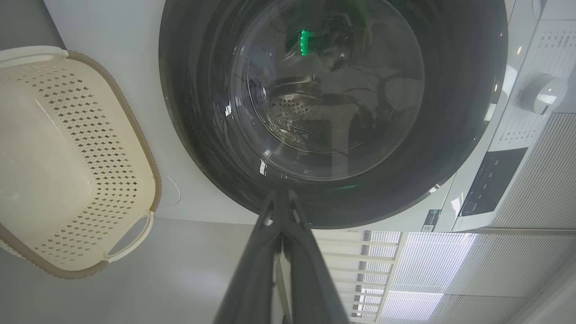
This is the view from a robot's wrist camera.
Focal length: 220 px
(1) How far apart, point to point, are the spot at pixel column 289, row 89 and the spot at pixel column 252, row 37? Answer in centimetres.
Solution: Approx. 8.9 cm
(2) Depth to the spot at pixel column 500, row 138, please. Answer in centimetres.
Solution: Approx. 32.7 cm
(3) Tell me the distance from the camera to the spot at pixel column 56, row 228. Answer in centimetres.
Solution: Approx. 35.0 cm
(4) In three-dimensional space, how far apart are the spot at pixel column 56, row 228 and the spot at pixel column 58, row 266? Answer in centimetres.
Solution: Approx. 10.0 cm
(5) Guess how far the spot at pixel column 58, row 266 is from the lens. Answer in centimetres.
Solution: Approx. 28.9 cm
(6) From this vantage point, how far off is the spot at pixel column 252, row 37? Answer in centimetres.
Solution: Approx. 31.1 cm
